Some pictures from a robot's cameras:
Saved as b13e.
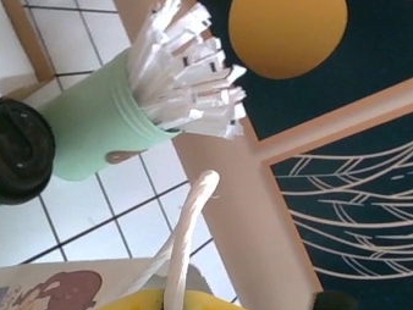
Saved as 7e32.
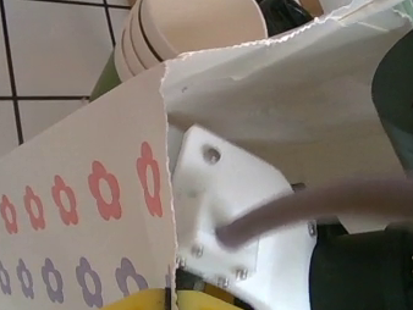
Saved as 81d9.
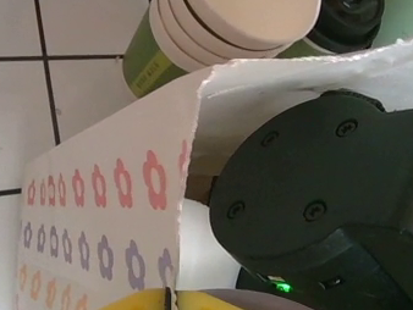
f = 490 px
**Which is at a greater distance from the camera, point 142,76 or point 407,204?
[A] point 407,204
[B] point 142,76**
B

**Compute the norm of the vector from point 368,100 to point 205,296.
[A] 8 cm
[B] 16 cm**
A

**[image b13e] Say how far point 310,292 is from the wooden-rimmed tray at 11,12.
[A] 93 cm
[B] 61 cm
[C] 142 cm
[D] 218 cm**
B

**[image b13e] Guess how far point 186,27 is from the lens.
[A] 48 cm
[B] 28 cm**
A

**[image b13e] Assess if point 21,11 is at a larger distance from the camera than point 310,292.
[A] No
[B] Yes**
A

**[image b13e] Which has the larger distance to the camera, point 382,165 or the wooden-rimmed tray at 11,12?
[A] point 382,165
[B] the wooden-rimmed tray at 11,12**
A

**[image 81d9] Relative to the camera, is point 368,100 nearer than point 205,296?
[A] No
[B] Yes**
A

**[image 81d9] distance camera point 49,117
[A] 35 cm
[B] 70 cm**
A

